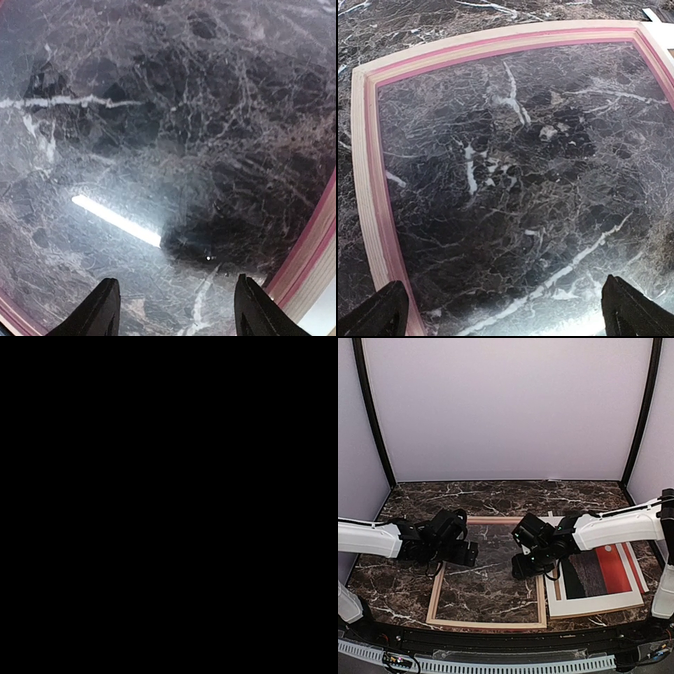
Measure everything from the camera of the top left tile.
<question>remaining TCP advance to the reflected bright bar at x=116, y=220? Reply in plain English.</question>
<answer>To be level with the reflected bright bar at x=116, y=220, the gripper must still advance 0.045 m.</answer>
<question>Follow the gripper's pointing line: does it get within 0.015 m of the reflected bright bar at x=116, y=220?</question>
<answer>no</answer>
